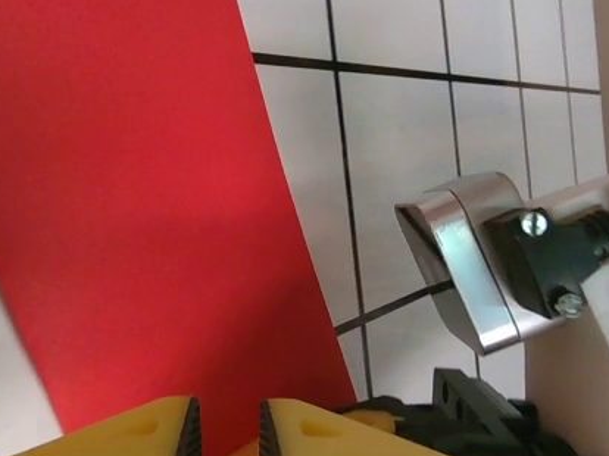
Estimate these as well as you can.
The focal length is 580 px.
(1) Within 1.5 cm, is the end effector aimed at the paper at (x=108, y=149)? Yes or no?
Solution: No
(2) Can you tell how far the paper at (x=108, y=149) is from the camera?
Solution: 15.1 cm
